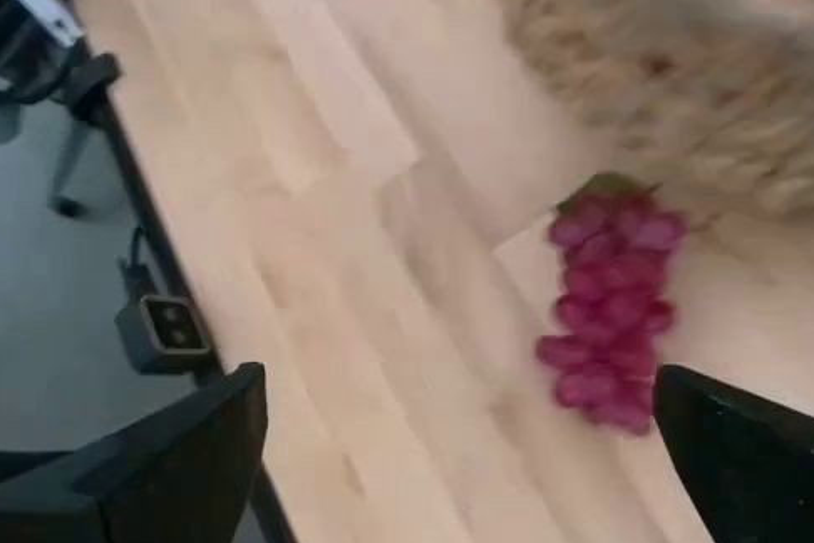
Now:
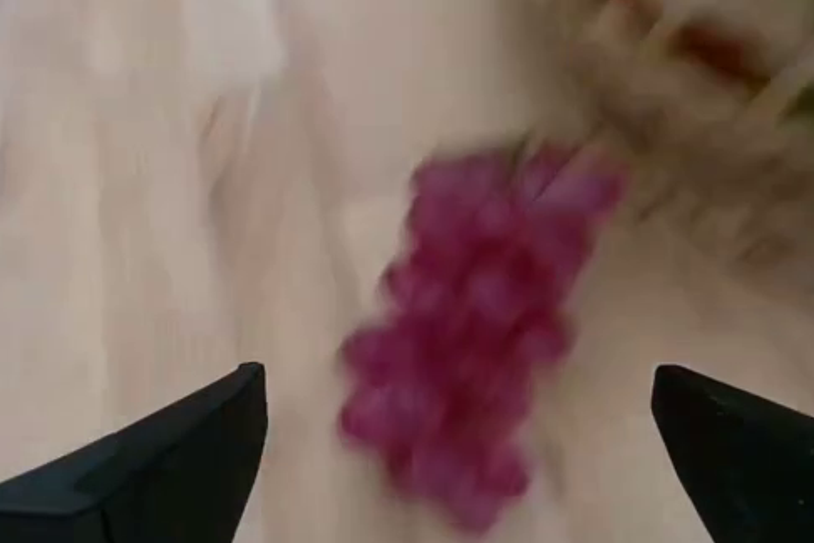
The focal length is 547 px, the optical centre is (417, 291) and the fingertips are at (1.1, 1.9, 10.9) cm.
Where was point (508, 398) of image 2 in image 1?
[646, 358]
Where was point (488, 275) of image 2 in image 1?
[617, 301]
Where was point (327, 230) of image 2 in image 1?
[492, 265]
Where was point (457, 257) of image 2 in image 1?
[594, 288]
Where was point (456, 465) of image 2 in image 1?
[625, 406]
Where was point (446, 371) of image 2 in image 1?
[608, 358]
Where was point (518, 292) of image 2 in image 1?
[637, 301]
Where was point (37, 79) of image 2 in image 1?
[258, 210]
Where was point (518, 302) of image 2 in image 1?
[638, 311]
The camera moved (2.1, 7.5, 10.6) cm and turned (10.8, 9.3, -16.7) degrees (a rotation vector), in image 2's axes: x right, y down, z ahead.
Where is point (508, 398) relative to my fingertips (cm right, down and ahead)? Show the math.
Match in image 1: (646, 358)
Lens distortion: small
Without the rotation = (646, 358) rotated by (-10.8, -9.3, 16.7) degrees = (514, 511)
Disparity in y = 511 - 398 = 113 px
Pixels from centre = 511 - 291 = 220 px
Depth = (focal length * move down - pixels from centre * move ahead) / disparity = (547 * 7.5 - 220 * 10.6) / 113 = (4102.5 - 2332) / 113 = 1770.5 / 113 = 15.7 cm
Right of the camera = (x - centre x) * depth / focal length = (508 - 417) * 15.7 / 547 = 2.6 cm
Down from the camera = (y - centre y) * depth / focal length = (398 - 291) * 15.7 / 547 = 3.1 cm
From the fingertips = (right, down, depth) - fingertips = (2.6, 3.1, 15.7) - (1.1, 1.9, 10.9) = (1.5, 1.2, 4.8) cm
Would closing now pinch that exact spot? no
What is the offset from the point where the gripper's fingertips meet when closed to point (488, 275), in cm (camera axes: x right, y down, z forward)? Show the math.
Match in image 1: (617, 301)
Lens distortion: small
Without the rotation = (617, 301) rotated by (-10.8, -9.3, 16.7) degrees = (501, 446)
Disparity in y = 446 - 275 = 171 px
Pixels from centre = 446 - 291 = 155 px
Depth = (focal length * move down - pixels from centre * move ahead) / disparity = (547 * 7.5 - 155 * 10.6) / 171 = (4102.5 - 1643) / 171 = 2459.5 / 171 = 14.4 cm
Right of the camera = (x - centre x) * depth / focal length = (488 - 417) * 14.4 / 547 = 1.9 cm
Down from the camera = (y - centre y) * depth / focal length = (275 - 291) * 14.4 / 547 = -0.4 cm
From the fingertips = (right, down, depth) - fingertips = (1.9, -0.4, 14.4) - (1.1, 1.9, 10.9) = (0.8, -2.3, 3.5) cm
Would closing now pinch that exact spot? no
